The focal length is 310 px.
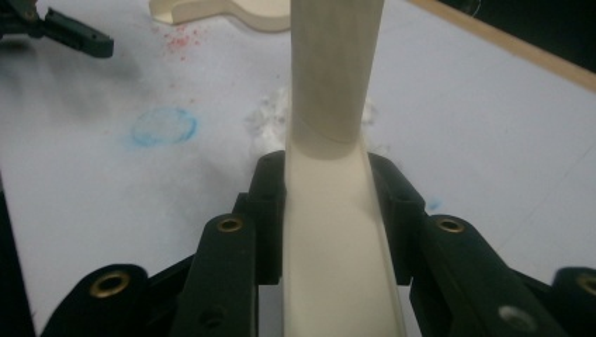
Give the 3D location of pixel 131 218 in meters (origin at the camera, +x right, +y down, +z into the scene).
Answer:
(-0.102, 0.030, 0.187)

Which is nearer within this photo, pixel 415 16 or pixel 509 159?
pixel 509 159

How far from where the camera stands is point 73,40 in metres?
0.21

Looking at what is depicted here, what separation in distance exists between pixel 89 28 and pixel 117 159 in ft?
0.31

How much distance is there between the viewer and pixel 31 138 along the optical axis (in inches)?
8.71

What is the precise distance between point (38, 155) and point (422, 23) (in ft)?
1.42

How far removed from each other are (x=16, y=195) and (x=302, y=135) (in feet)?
0.66

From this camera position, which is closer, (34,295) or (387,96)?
(34,295)

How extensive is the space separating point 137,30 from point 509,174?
0.38 meters

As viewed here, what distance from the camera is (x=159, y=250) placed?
0.574ft

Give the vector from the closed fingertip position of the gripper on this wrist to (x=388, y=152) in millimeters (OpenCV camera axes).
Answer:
(63, -22, 128)

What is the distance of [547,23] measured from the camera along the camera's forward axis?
4.406ft

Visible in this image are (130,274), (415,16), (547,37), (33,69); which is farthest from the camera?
(547,37)

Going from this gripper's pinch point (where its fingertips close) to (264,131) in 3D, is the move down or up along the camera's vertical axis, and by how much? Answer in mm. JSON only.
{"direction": "up", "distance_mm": 39}

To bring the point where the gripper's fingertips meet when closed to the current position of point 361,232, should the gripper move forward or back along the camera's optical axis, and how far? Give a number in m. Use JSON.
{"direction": "back", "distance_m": 0.030}

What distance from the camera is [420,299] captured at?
0.246ft

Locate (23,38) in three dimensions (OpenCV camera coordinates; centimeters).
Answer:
(-26.9, -12.9, 29.9)

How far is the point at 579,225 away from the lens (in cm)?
21.1

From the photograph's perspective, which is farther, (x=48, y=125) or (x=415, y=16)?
(x=415, y=16)

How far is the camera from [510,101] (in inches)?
11.77

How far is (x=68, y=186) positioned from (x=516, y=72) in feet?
1.43

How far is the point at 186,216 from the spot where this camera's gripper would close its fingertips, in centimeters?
11.2

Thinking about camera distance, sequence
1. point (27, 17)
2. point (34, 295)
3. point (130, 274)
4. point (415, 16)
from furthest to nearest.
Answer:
point (415, 16)
point (27, 17)
point (34, 295)
point (130, 274)

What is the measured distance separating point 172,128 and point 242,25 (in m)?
0.18

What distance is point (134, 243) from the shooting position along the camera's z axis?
177 millimetres

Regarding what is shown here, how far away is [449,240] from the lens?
0.223 feet

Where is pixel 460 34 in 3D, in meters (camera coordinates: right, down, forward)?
(0.208, -0.172, 0.385)
